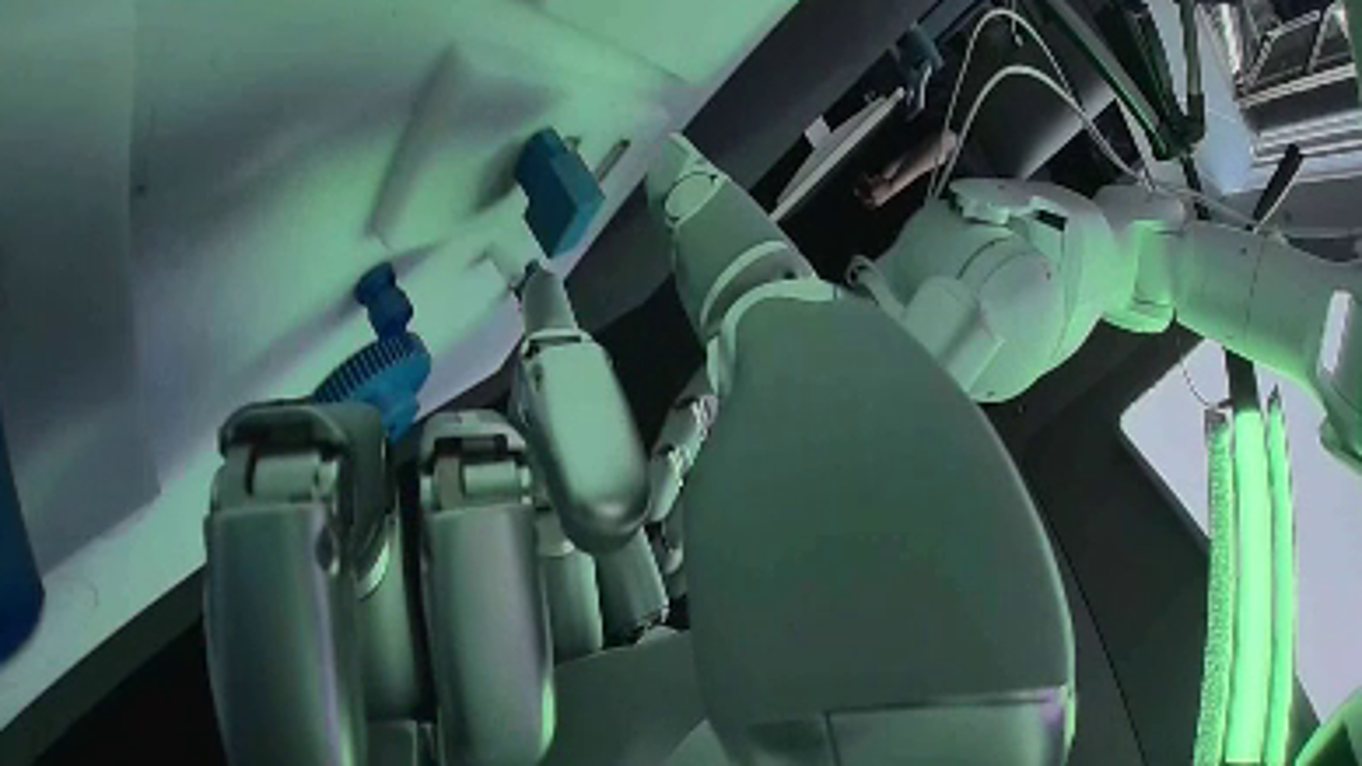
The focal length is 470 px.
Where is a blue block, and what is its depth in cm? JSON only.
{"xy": [565, 194], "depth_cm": 12.7}
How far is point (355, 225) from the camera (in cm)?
10.7
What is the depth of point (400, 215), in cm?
11.0
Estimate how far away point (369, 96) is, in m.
0.081
